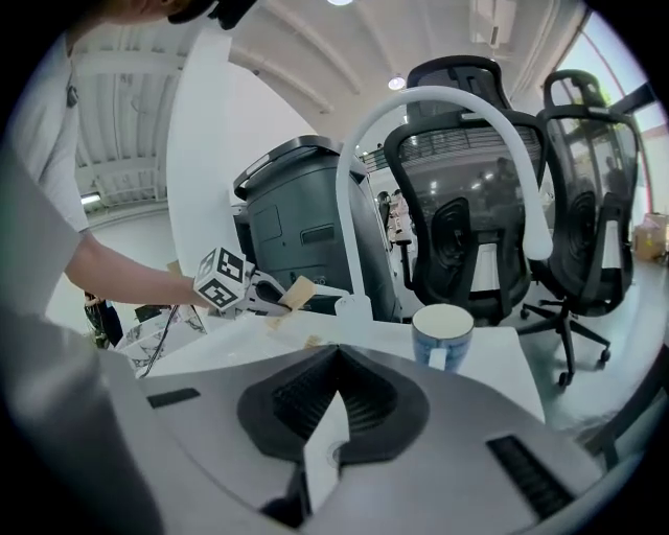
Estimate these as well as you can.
what is distance of the packet @ column 298, row 292 to the camera
Answer in cm. Round it.
31 cm.
Which is the more faraway one, the spot at column 471, row 242 or the spot at column 243, row 279?
The spot at column 471, row 242.
I'm trying to figure out if the spot at column 367, row 216 or the spot at column 434, row 363 is closer to the camera. Which?
The spot at column 434, row 363.
For the log: distance between the spot at column 243, row 279 and the packet @ column 298, row 292? Answer in cm. Round it.
11 cm.
Identify the one closer to the camera: the spot at column 282, row 348 or the spot at column 256, row 224.
The spot at column 282, row 348.
What distance is the spot at column 272, row 207 from the camera at? Answer in cm. Round it.
56 cm.
